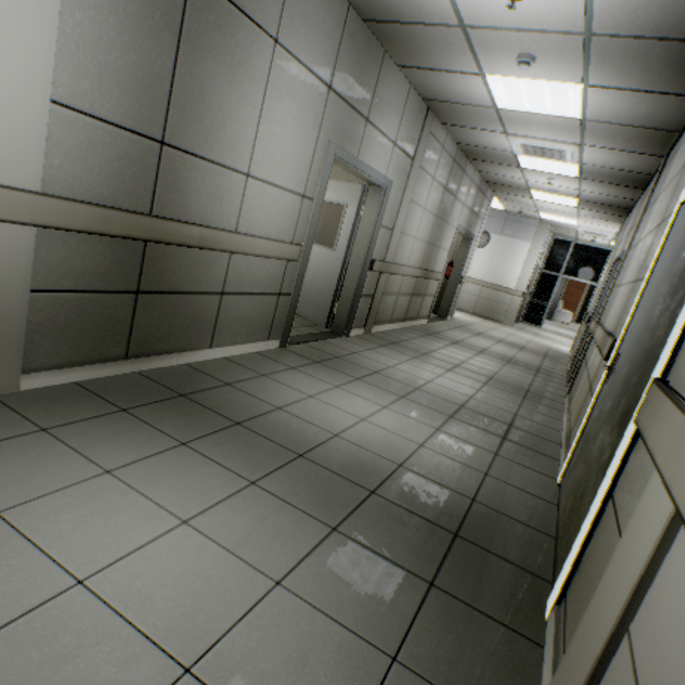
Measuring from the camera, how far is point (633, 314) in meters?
3.31

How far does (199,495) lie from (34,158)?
1902 mm

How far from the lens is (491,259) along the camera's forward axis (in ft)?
50.5

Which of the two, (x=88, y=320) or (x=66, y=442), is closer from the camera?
(x=66, y=442)

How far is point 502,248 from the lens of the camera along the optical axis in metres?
15.2

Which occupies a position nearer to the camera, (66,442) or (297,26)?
(66,442)

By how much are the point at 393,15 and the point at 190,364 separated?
3568mm

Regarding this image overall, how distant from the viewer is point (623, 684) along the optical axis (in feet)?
3.56

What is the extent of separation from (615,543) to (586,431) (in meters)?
1.85

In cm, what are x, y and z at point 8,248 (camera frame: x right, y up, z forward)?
(-174, 48, 241)

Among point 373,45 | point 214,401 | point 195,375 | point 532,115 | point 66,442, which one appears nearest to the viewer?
point 66,442

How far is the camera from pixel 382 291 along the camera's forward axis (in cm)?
752

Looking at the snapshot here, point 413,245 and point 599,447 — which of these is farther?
point 413,245

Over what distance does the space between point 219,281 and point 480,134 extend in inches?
206

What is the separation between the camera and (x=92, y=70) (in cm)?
255

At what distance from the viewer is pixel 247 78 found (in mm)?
3561

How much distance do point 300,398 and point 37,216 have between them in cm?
221

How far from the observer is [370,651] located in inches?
64.8

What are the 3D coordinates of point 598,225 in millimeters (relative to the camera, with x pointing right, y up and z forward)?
(6596, 3024, 12707)

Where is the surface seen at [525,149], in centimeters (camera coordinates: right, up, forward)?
(270, 286, 727)

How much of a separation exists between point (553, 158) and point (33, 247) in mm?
7176

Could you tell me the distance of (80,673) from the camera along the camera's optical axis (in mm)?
1282

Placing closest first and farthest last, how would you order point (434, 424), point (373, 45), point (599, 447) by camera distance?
point (599, 447) → point (434, 424) → point (373, 45)
